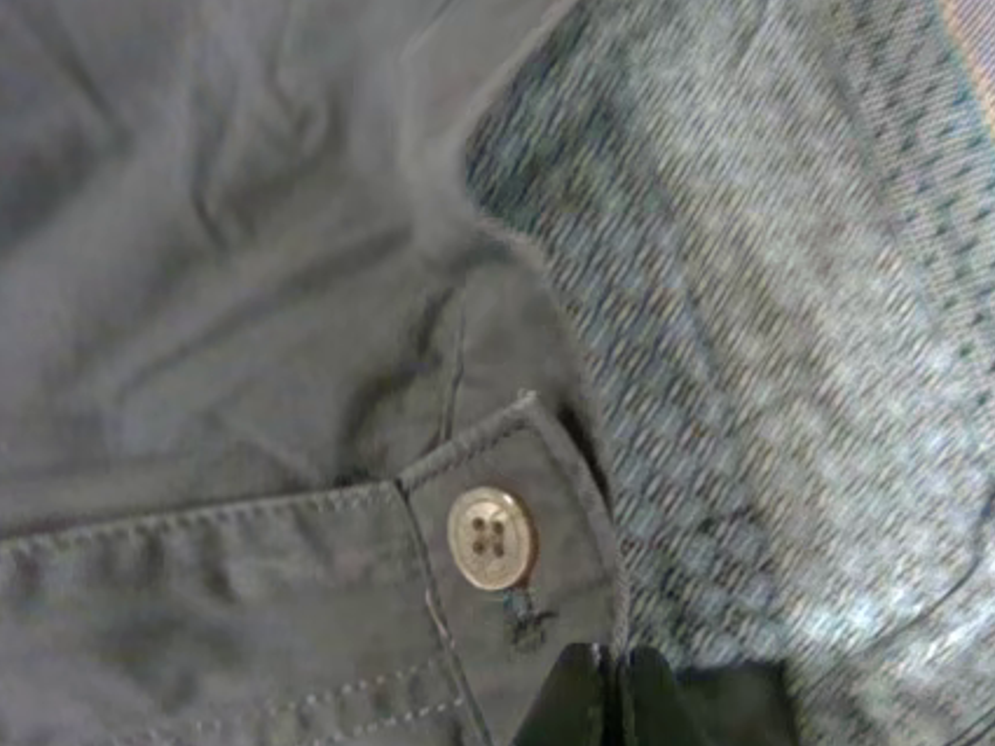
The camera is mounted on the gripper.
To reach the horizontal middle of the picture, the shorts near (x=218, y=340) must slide right.
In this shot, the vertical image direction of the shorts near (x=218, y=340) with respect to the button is up.
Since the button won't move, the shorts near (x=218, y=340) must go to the right in the image to meet it.
